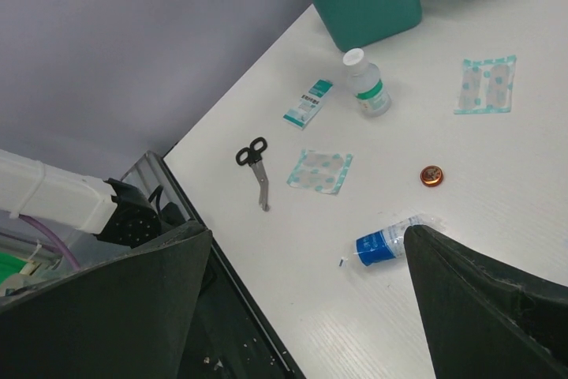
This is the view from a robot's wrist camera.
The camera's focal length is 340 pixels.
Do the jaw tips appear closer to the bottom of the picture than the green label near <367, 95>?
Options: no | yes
yes
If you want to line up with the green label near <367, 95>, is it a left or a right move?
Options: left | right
right
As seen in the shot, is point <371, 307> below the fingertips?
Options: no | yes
yes
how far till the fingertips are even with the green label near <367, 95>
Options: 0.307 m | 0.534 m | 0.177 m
0.307 m
